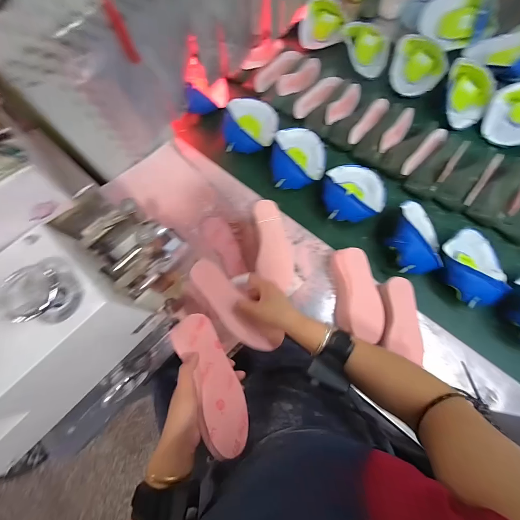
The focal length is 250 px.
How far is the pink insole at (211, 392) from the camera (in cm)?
40.7
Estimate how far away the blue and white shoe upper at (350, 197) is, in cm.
66.3
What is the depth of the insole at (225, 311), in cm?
47.6
